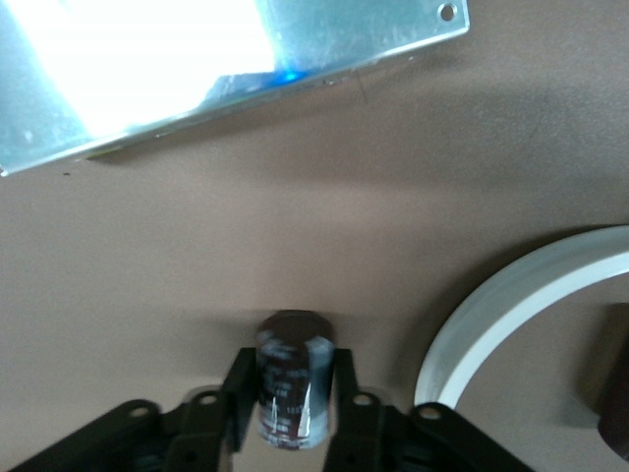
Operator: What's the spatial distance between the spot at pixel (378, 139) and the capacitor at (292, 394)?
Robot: That's roughly 9.7 centimetres.
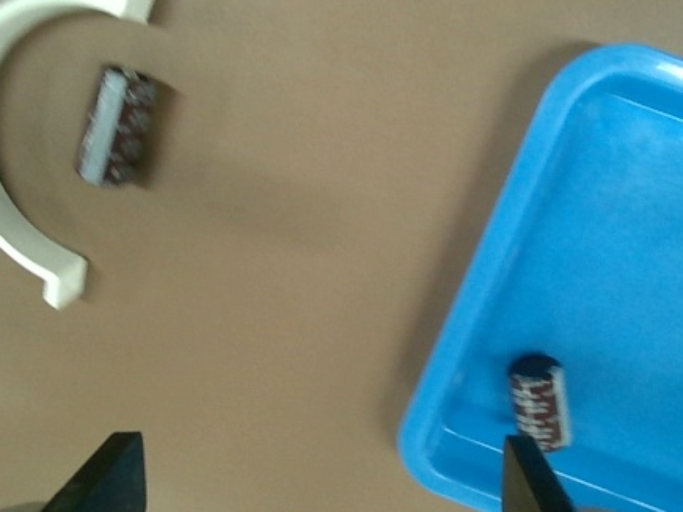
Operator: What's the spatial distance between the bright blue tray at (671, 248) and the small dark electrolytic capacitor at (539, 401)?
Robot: That's roughly 10.7 centimetres.
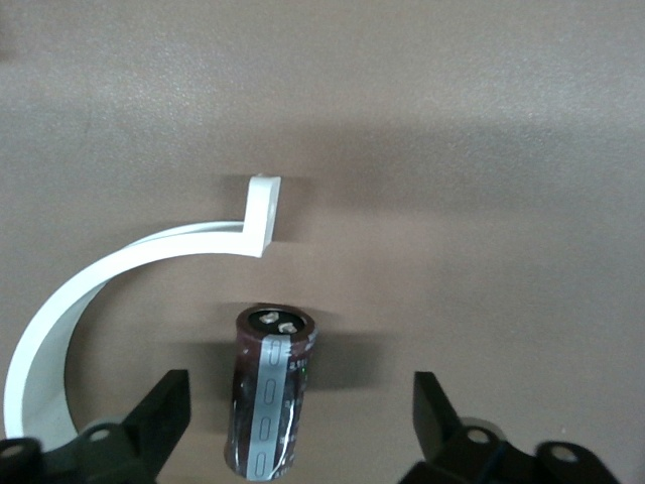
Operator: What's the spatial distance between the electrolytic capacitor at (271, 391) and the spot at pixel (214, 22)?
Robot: That's roughly 12.8 centimetres.
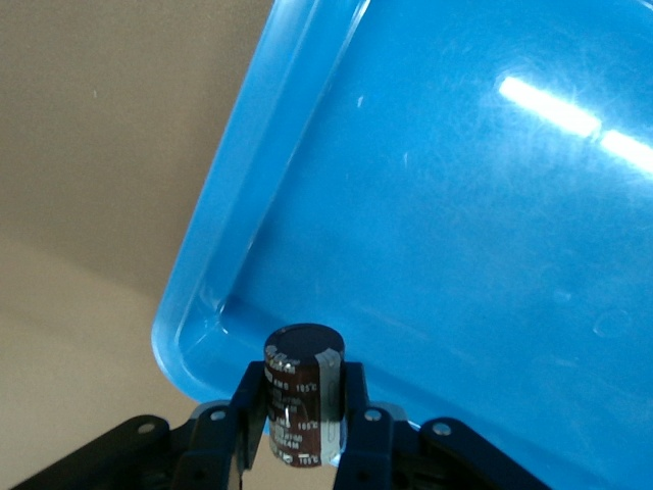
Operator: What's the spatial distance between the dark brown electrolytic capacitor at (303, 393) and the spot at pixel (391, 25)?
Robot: That's roughly 13.9 centimetres.
